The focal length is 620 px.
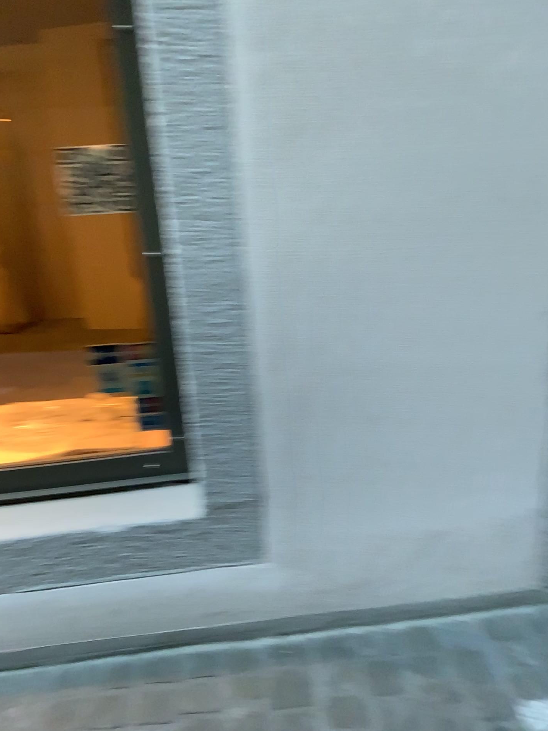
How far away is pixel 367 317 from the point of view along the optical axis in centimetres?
139

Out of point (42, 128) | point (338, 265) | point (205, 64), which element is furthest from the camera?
point (42, 128)

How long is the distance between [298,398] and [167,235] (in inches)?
18.6

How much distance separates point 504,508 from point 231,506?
2.31ft

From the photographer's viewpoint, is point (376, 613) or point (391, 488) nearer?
point (391, 488)

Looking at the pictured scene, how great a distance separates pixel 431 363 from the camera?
1446 millimetres

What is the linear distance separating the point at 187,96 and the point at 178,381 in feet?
2.05

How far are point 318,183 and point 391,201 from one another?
162mm

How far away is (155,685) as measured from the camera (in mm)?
1494

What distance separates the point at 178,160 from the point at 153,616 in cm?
110

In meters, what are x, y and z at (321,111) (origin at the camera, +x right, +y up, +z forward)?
(0.10, 0.52, 1.25)

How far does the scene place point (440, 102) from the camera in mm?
1271

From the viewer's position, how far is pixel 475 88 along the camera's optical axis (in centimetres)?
127

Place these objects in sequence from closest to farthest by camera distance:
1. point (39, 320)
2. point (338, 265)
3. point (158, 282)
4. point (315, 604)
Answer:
point (338, 265) → point (158, 282) → point (315, 604) → point (39, 320)

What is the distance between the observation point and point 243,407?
1.44m

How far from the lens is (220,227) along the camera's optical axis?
1305 millimetres

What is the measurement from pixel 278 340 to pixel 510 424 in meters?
0.62

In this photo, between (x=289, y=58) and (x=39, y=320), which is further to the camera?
(x=39, y=320)

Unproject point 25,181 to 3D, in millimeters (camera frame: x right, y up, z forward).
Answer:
(-1640, 1218, 4062)

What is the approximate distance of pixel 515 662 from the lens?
4.95 ft

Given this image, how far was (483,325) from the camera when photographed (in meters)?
1.43

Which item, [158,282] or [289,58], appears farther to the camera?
[158,282]

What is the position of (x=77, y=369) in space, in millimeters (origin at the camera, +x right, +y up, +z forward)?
(-1253, -26, 3947)
